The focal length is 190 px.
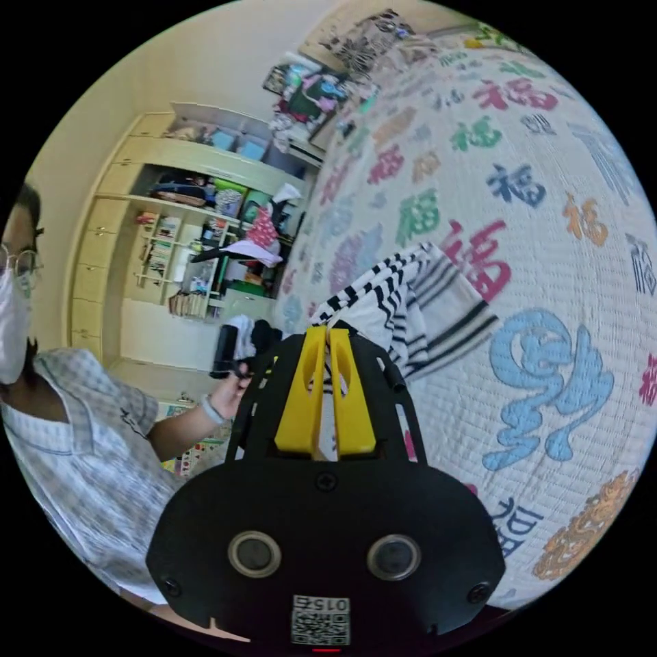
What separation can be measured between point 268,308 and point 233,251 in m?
1.417

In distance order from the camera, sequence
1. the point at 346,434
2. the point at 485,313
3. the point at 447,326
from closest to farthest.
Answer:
the point at 346,434, the point at 485,313, the point at 447,326

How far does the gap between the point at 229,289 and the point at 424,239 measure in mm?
2422

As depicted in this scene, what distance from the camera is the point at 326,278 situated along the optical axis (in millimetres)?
521

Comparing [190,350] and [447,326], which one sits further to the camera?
[190,350]

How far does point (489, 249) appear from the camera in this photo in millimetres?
177

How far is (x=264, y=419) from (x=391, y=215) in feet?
1.364

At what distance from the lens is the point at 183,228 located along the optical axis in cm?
201.4

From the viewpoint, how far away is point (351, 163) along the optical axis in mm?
537

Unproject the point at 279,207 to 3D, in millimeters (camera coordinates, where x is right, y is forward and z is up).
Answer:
(-304, 1065, 806)

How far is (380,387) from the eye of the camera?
7.8 centimetres

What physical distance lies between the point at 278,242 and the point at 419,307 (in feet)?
3.962

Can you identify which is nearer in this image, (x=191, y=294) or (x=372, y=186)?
(x=372, y=186)

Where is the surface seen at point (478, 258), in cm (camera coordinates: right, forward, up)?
(19.4, 19.1, 9.6)

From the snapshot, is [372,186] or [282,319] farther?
[282,319]

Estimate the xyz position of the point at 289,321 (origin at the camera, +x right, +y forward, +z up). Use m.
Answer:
(-0.140, 0.704, 0.044)

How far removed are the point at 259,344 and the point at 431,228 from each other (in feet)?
1.975

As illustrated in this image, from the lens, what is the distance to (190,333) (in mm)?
2482

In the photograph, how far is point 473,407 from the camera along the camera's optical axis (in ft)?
0.572

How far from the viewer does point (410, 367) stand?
25.4 cm

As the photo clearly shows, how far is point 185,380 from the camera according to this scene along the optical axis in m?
2.283

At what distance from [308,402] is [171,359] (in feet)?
11.083

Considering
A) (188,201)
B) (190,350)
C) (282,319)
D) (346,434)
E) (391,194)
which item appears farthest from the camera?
(190,350)
